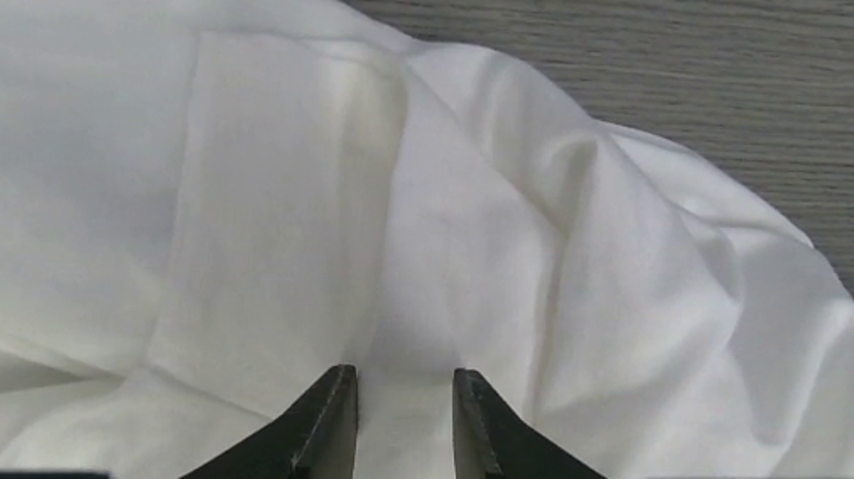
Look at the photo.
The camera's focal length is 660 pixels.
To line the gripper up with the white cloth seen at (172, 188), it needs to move 2.1 inches to the left.
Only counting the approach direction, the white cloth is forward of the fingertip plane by 1.4 inches.
